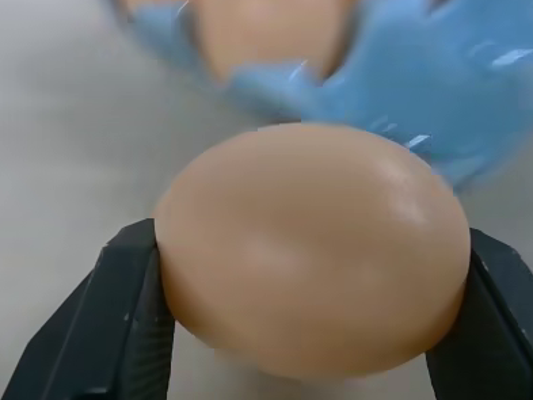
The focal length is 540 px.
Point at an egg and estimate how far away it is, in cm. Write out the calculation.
Position in the image: (313, 243)
Edge pixels: (160, 250), (468, 250)
Size in pixels = 468 - 160 = 308 px
True size: about 4.5 cm
Depth = focal length * true size / size in pixels = 540 * 4.5 / 308 = 7.9 cm
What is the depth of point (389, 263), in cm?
7.2
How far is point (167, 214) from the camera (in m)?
0.083
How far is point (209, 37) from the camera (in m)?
0.135
